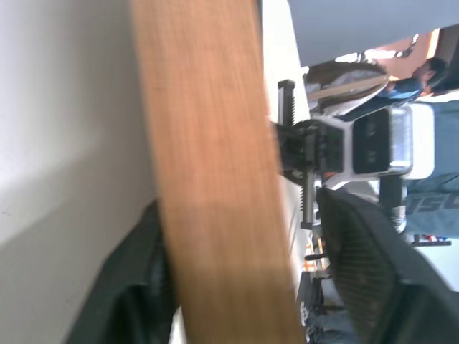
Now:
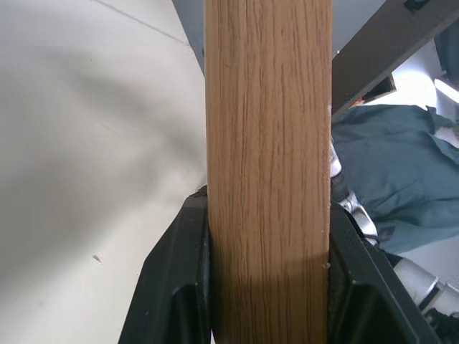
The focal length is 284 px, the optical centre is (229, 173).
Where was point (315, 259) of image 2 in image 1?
moved
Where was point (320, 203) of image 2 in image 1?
moved
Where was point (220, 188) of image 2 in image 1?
moved
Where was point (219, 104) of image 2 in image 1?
moved
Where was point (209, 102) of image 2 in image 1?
moved
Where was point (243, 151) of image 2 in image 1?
moved
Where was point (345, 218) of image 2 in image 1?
on the gripper
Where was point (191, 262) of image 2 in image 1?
on the gripper
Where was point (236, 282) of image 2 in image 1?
moved
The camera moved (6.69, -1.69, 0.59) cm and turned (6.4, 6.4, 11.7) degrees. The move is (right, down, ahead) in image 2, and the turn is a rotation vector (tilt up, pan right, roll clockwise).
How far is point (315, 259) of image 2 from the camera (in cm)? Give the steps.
Same point in image 1: it moved, so can't triangulate
Depth by eye ≈ 6.4 cm
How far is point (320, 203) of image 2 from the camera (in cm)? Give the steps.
Same point in image 1: it moved, so can't triangulate
Depth by eye ≈ 6.5 cm
